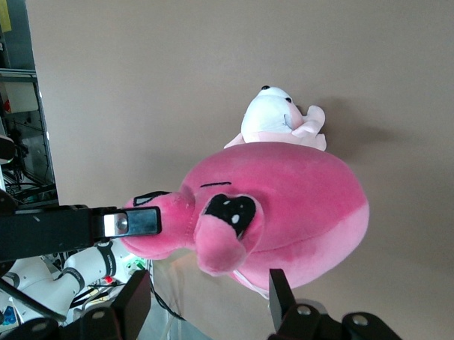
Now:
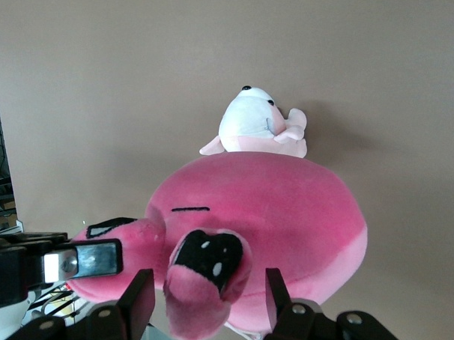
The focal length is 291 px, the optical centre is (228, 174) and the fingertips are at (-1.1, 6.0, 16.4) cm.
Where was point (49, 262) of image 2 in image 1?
[107, 221]
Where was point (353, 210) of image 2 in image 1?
[354, 187]
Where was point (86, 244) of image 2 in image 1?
[133, 210]
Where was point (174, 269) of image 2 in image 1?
[203, 217]
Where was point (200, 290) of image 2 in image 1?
[222, 231]
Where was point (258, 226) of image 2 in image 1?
[270, 195]
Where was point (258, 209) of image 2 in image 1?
[270, 182]
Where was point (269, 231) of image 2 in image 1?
[279, 200]
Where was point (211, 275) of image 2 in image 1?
[230, 222]
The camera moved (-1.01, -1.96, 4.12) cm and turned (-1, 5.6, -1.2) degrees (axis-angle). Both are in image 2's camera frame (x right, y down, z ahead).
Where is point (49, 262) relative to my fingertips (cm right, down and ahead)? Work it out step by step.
In image 1: (107, 221)
Lens distortion: small
Without the rotation = (107, 221) rotated by (1, -5.6, 1.2) degrees = (72, 215)
Parallax in y = 215 - 262 = -47 px
Pixels from centre = 215 - 174 = 41 px
Depth = (focal length · move down - pixels from centre · move ahead) / parallax = (291 · (-1.96) - 41 · 4.12) / (-47) = (-570.36 - 168.92) / (-47) = -739.28 / (-47) = 15.7 cm
Right of the camera ≈ -9.8 cm
Down from the camera ≈ 4.8 cm
Offset = (right, down, depth) - fingertips = (-9.8, 4.8, 15.7) - (-1.1, 6.0, 16.4) = (-8.7, -1.2, -0.7) cm
Would the fingertips close on that exact spot? no
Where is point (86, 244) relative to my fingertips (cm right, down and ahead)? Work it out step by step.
In image 1: (133, 210)
Lens distortion: small
Without the rotation = (133, 210) rotated by (1, -5.6, 1.2) degrees = (100, 204)
Parallax in y = 204 - 244 = -40 px
Pixels from centre = 204 - 174 = 30 px
Depth = (focal length · move down - pixels from centre · move ahead) / parallax = (291 · (-1.96) - 30 · 4.12) / (-40) = (-570.36 - 123.6) / (-40) = -693.96 / (-40) = 17.3 cm
Right of the camera = (x - centre x) · depth / focal length = (86 - 228) · 17.3 / 291 = -8.4 cm
Down from the camera = (y - centre y) · depth / focal length = (244 - 174) · 17.3 / 291 = 4.2 cm
Offset = (right, down, depth) - fingertips = (-8.4, 4.2, 17.3) - (-1.1, 6.0, 16.4) = (-7.3, -1.8, 0.9) cm
Would the fingertips close on that exact spot? no
